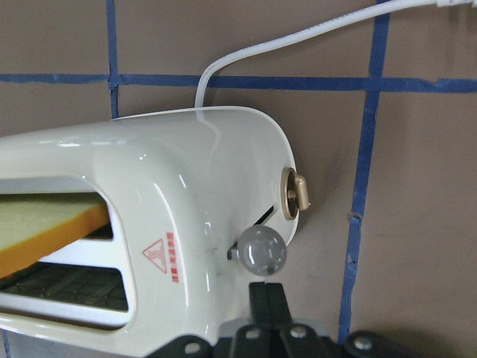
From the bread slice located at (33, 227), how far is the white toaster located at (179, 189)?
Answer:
8 centimeters
